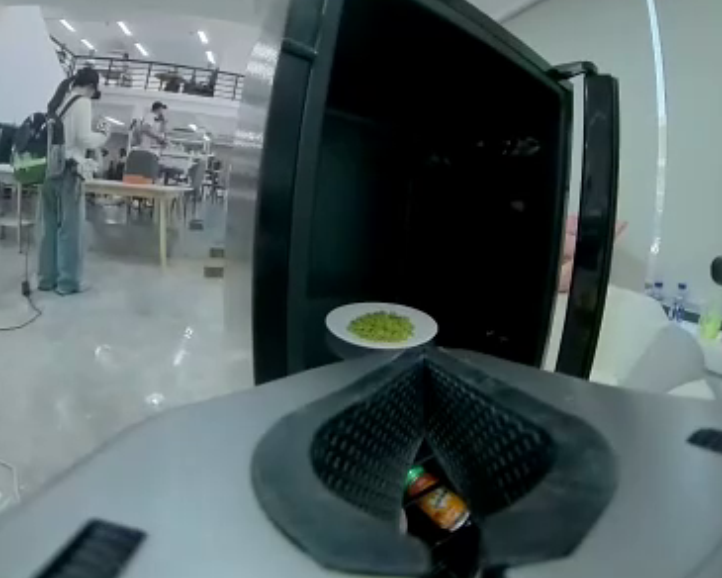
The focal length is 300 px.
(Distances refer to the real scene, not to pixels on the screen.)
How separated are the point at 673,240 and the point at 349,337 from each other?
1.60 m

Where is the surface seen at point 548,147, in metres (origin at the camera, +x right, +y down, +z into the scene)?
(0.238, -0.172, 0.301)

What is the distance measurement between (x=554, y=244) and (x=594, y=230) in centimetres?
5.3

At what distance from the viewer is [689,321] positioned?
0.93 m

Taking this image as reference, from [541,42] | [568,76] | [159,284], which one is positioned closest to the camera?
[568,76]

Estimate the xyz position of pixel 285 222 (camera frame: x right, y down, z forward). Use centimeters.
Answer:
(-4.5, -3.7, 17.4)

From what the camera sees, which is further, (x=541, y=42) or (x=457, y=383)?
(x=541, y=42)

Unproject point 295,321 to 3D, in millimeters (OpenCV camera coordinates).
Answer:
(-41, 21, 195)

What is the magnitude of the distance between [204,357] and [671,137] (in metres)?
2.59

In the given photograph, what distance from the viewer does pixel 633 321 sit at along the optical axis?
90.5 centimetres

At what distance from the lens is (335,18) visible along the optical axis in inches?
5.46

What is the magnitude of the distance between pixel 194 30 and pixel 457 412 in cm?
427.4

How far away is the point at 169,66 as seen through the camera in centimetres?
260.0

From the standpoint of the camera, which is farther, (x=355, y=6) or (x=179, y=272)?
(x=179, y=272)

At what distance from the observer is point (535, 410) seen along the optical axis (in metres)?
0.07

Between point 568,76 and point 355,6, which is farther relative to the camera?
point 568,76

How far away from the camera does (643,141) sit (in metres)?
0.99

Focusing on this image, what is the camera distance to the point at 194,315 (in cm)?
190.5

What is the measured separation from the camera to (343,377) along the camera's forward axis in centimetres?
10.1

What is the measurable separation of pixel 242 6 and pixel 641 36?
11.523ft

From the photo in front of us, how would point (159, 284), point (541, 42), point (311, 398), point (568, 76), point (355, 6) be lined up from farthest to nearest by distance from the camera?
point (159, 284), point (541, 42), point (568, 76), point (355, 6), point (311, 398)

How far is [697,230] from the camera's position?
0.84 metres

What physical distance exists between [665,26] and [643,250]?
126.7cm
